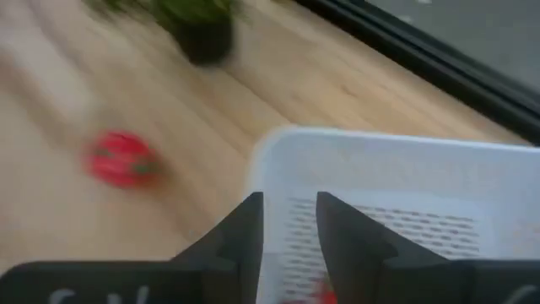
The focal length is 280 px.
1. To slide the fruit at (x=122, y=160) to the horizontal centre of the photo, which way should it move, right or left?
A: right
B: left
A: right
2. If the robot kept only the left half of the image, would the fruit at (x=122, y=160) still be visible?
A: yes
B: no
A: yes
